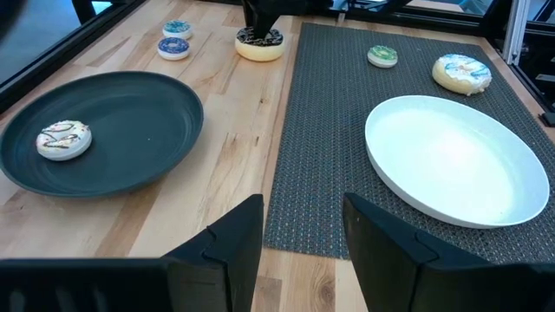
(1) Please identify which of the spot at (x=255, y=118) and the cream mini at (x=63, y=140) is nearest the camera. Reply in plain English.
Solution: The cream mini at (x=63, y=140) sits closer.
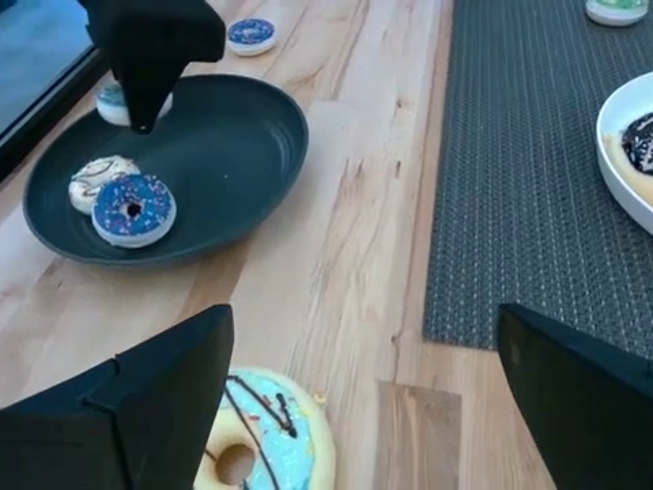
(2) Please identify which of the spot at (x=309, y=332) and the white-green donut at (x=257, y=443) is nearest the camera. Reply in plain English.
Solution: The white-green donut at (x=257, y=443) sits closer.
